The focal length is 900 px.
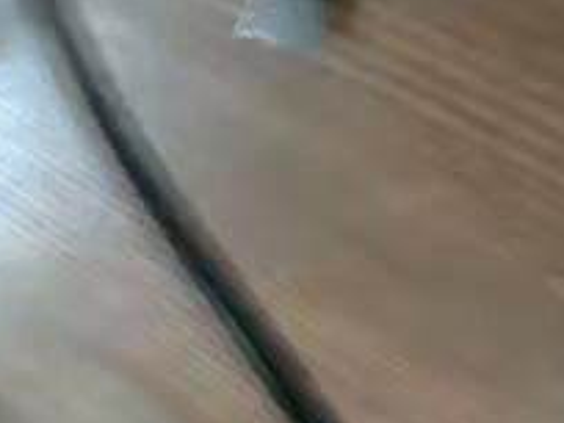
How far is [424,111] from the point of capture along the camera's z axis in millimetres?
117

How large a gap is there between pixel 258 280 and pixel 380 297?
19mm

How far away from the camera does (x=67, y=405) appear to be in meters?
0.17

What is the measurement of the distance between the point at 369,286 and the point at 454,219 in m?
0.02

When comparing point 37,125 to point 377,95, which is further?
point 37,125

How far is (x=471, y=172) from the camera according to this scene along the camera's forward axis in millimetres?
116

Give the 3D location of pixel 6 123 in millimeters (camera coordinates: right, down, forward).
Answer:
(-47, -15, 149)

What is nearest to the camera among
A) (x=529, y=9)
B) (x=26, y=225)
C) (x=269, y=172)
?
(x=529, y=9)

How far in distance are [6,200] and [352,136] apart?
6.7 cm

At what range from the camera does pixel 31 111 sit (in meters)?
0.15

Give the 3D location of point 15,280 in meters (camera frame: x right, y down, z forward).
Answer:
(-0.049, 0.013, 0.160)

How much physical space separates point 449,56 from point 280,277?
0.04 metres

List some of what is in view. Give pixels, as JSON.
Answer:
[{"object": "cable strand", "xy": [214, 294]}]

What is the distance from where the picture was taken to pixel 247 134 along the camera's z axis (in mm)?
129

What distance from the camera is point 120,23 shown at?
0.13m

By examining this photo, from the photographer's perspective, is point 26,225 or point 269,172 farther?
point 26,225

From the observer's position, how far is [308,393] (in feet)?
0.45

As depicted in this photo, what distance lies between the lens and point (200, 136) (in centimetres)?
13.2
